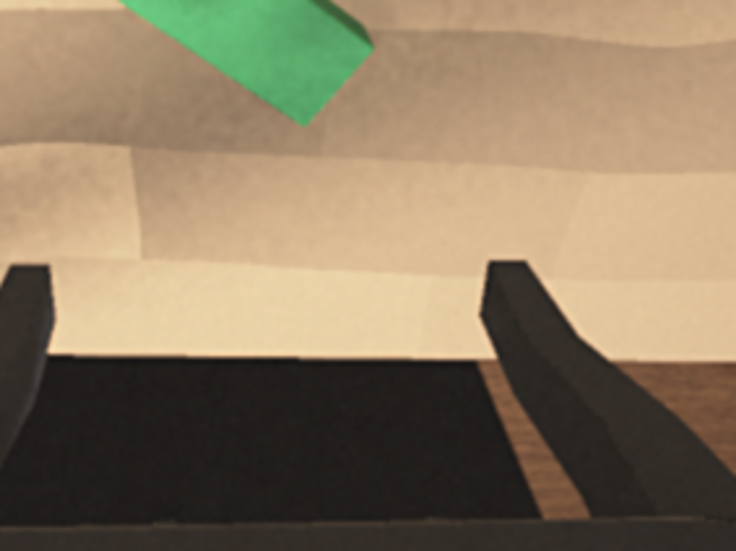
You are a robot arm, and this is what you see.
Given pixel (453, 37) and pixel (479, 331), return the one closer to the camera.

Pixel (453, 37).

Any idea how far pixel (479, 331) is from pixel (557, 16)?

5.6 in.

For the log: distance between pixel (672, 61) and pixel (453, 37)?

3.3 in.

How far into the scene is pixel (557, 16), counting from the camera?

11.8 in.

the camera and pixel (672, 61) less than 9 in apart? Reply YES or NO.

NO.

